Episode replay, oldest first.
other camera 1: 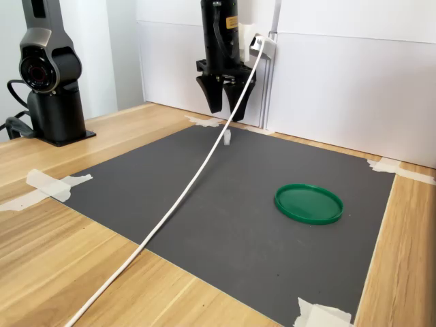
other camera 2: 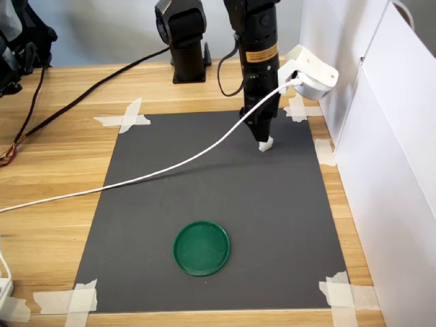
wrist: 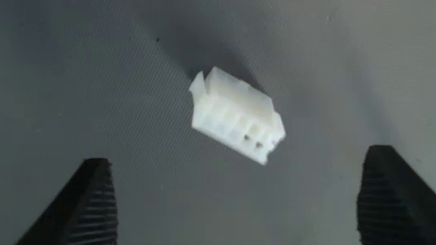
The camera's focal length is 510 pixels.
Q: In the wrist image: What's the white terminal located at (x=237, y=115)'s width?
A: 3.2 cm
